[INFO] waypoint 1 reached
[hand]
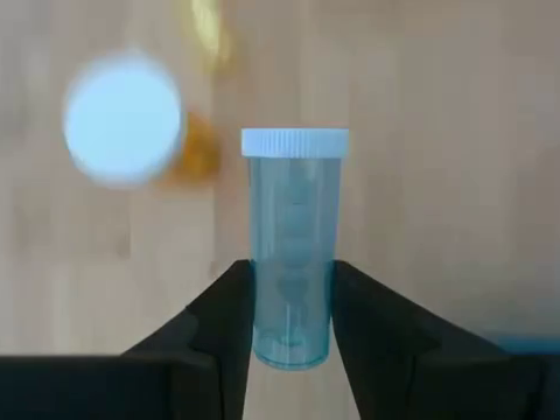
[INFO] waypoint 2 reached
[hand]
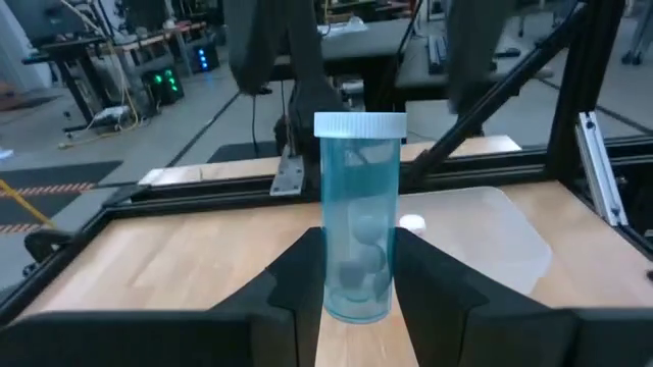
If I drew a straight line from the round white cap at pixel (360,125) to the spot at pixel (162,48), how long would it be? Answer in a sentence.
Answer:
My estimate is 615.4 centimeters.
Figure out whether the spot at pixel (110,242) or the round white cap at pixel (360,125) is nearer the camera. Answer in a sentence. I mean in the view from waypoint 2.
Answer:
The round white cap at pixel (360,125) is closer to the camera.
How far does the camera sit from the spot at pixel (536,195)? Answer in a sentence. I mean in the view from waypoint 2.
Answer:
The spot at pixel (536,195) sits about 46.9 centimeters away.
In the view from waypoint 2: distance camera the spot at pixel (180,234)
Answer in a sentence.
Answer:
The camera is 49.2 centimeters from the spot at pixel (180,234).
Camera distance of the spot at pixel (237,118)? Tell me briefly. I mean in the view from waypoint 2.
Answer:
Roughly 363.2 centimeters from the viewpoint.
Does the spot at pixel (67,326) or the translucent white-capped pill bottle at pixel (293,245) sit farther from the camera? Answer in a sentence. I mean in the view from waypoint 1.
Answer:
It would be the spot at pixel (67,326).
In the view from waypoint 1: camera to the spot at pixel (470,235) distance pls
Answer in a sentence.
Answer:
I'd estimate 17.9 centimeters.
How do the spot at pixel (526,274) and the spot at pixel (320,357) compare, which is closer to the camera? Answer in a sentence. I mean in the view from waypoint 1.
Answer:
The nearer one is the spot at pixel (320,357).
